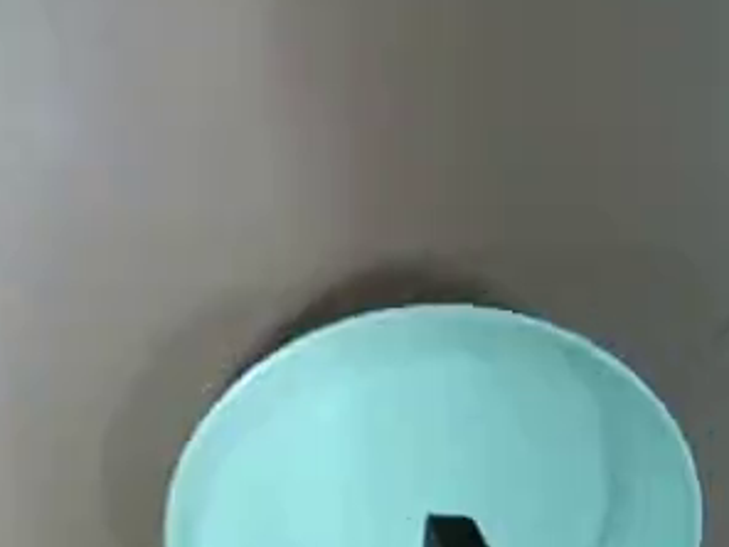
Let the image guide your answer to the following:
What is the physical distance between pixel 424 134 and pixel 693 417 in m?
0.148

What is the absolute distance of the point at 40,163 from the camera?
1.048ft

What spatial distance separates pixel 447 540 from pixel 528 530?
0.266 metres

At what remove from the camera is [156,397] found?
1.173ft

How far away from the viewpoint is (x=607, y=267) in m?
0.352

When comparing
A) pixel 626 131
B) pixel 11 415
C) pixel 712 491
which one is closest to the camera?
pixel 626 131

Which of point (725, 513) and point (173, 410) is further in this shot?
point (725, 513)

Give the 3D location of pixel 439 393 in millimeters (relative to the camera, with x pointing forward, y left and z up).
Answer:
(362, -26, -43)

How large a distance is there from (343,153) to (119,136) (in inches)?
3.03

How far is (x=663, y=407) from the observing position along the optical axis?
1.227 feet

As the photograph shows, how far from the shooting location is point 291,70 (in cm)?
31.5

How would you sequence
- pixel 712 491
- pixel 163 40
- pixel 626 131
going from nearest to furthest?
pixel 163 40 < pixel 626 131 < pixel 712 491

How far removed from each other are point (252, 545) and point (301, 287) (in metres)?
0.108

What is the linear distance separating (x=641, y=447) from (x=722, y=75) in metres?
0.133

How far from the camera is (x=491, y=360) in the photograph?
357 mm

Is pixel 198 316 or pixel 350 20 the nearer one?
pixel 350 20

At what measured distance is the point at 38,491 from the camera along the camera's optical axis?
1.211 ft

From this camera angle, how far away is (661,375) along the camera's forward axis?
1.212 ft

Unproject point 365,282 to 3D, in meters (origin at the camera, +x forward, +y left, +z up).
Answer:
(0.346, 0.001, -0.003)

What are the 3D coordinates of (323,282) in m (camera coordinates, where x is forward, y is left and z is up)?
(0.345, 0.015, -0.003)

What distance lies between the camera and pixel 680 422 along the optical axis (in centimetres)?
37.7

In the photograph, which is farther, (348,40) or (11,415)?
(11,415)

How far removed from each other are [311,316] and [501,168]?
0.276 feet
